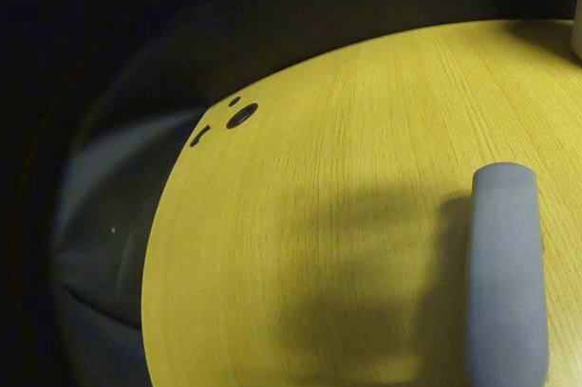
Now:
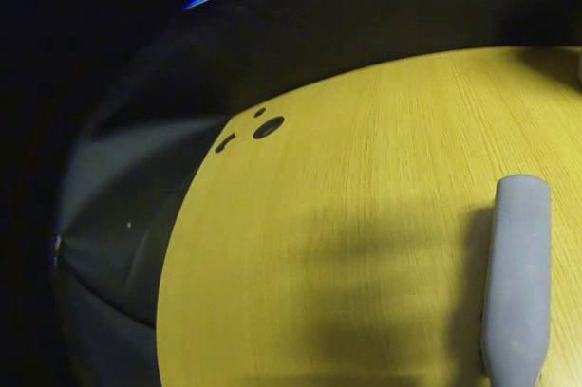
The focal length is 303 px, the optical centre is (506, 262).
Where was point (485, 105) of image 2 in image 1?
[470, 78]
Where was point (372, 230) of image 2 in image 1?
[349, 218]
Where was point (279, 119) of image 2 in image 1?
[253, 106]
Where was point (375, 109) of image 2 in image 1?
[352, 89]
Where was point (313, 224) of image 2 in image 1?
[288, 216]
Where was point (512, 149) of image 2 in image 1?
[500, 123]
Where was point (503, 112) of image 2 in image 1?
[490, 84]
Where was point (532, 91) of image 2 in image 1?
[520, 62]
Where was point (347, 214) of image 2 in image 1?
[322, 203]
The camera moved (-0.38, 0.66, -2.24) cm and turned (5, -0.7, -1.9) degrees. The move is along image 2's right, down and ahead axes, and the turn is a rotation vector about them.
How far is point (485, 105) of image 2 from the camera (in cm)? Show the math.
In image 1: (470, 78)
Lens distortion: too large to triangulate
Depth ≈ 29.1 cm
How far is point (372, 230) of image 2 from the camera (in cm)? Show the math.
In image 1: (349, 218)
Lens distortion: too large to triangulate
Depth ≈ 21.3 cm
